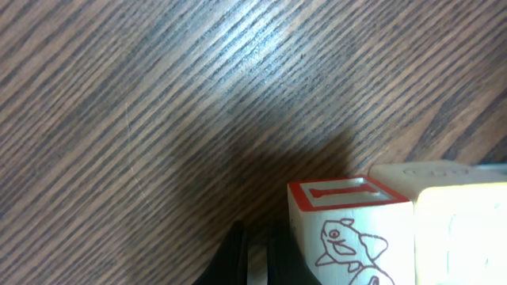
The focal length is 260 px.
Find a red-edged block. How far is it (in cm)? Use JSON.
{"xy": [326, 194], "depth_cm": 7.9}
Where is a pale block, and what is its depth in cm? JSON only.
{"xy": [351, 214], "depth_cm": 6.6}
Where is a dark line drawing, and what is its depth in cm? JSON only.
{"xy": [342, 237], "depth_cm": 6.7}
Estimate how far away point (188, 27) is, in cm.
9.0
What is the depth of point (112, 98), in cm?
9.4
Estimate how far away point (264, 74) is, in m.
0.092
